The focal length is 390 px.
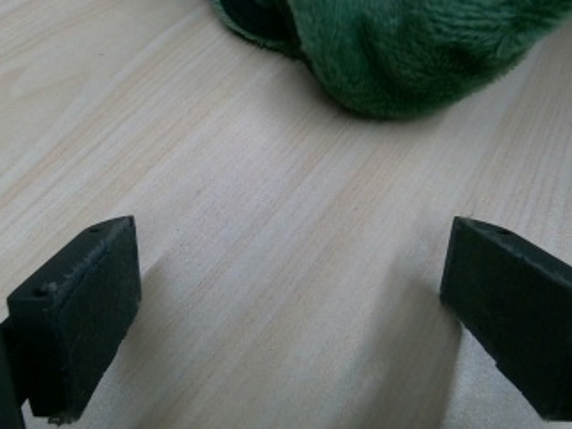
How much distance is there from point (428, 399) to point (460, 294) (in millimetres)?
28

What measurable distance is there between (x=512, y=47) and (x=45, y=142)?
13.9 cm

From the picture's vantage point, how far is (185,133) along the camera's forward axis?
12.7 cm

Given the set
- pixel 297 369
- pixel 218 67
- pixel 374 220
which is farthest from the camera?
pixel 218 67

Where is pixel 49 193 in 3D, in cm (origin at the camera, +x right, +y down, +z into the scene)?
(-7.2, -0.6, 11.3)

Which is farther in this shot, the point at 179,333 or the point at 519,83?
the point at 519,83

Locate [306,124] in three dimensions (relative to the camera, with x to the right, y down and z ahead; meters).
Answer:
(0.007, -0.030, 0.131)

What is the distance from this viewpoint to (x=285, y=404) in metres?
0.091

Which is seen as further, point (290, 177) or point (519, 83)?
point (519, 83)

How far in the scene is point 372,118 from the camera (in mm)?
134

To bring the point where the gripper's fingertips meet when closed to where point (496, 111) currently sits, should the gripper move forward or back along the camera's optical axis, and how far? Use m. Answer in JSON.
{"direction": "forward", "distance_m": 0.025}

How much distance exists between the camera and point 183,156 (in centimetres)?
12.2

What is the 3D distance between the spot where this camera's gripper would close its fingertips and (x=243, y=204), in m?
0.017

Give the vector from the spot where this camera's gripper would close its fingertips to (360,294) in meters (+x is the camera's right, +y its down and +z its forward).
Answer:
(0.018, 0.014, -0.009)

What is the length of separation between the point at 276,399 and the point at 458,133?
0.102 meters

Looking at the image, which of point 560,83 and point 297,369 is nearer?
point 297,369

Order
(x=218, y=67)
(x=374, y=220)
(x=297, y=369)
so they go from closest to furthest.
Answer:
1. (x=297, y=369)
2. (x=374, y=220)
3. (x=218, y=67)

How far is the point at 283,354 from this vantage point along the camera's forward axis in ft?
0.316

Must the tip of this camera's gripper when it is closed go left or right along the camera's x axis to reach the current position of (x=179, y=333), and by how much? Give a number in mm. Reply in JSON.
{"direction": "left", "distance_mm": 28}

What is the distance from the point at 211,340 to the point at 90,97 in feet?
0.312

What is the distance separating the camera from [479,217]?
0.389ft

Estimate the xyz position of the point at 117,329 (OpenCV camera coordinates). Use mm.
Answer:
(-34, 23, 76)

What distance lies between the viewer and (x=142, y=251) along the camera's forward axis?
0.107 m

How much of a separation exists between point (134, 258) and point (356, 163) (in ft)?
0.240

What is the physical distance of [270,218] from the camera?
0.373 feet

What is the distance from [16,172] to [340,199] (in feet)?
0.332

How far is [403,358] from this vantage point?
0.098 metres
